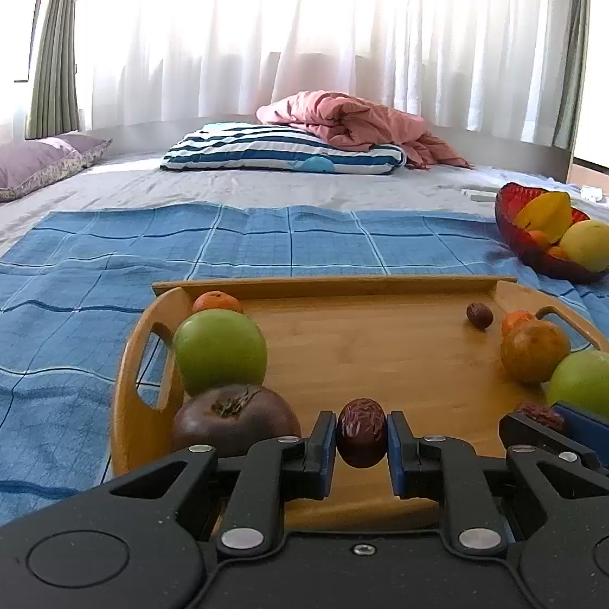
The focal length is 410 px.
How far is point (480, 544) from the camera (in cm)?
5.8
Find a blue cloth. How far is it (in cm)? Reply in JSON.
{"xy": [26, 352], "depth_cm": 25.3}
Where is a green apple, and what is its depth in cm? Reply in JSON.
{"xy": [219, 347], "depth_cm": 21.3}
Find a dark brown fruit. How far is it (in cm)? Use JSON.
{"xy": [360, 430], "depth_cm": 13.8}
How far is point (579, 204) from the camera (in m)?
1.07
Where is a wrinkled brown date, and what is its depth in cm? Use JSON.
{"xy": [544, 416], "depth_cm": 17.2}
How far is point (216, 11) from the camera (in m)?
1.16
